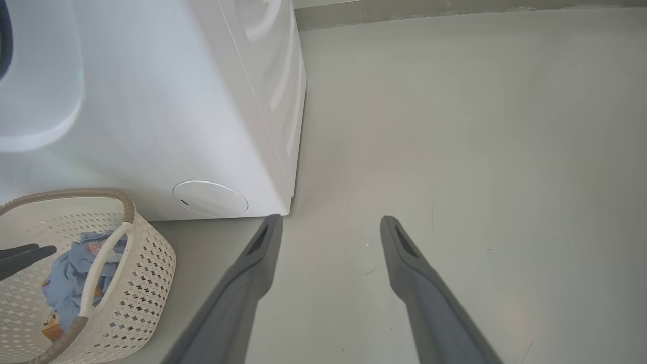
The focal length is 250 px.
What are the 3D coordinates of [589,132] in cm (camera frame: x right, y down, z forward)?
(49.3, -8.5, 43.8)

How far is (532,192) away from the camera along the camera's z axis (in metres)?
0.388

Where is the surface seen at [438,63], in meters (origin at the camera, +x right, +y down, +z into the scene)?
(0.295, -0.291, 0.624)

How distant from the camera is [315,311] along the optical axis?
1.090 ft

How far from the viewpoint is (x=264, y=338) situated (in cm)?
32.2

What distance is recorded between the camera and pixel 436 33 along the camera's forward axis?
0.713m

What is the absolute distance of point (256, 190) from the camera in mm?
339

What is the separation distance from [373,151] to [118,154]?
389 mm

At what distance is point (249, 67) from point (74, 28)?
139 millimetres

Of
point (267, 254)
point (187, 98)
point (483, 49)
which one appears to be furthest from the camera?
point (483, 49)

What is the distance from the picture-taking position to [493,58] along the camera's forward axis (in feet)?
1.994

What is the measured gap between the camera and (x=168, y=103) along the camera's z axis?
0.225 meters

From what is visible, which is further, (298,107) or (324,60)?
(324,60)

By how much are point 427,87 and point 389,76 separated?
0.096 meters

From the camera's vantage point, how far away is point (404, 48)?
0.686 meters

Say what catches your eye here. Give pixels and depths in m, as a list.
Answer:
- clothes (66, 282): 0.311 m
- basket (146, 263): 0.321 m

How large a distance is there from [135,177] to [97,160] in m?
0.044

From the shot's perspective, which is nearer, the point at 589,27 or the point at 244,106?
the point at 244,106
